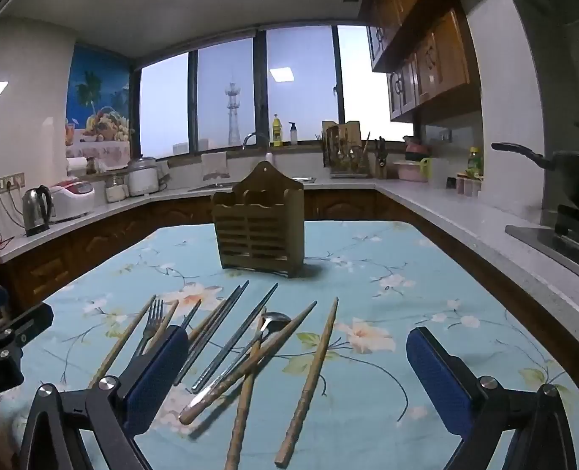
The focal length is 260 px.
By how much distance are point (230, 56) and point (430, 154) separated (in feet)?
6.260

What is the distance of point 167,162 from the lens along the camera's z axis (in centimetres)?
205.0

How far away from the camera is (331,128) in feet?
5.479

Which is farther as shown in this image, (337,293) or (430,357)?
(337,293)

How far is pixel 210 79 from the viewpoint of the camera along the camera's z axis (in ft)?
6.603

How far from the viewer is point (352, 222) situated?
737 millimetres

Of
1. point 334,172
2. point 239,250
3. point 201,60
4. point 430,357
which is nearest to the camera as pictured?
point 430,357

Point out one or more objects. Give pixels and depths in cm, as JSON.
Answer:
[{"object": "wooden holder", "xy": [259, 226], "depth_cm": 41.5}]

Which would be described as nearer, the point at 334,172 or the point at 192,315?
the point at 192,315

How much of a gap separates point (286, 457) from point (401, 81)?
191.0cm

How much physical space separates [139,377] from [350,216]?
4.731ft

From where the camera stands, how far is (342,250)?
1.693 feet

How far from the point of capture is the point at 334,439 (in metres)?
0.138

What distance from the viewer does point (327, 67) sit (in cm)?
187.6

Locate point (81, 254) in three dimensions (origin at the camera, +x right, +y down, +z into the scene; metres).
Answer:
(-1.023, 0.075, 0.974)

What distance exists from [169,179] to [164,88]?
0.966 m

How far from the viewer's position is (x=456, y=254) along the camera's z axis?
0.464m

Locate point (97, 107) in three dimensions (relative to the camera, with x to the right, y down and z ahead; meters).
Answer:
(-1.664, -1.136, 1.597)
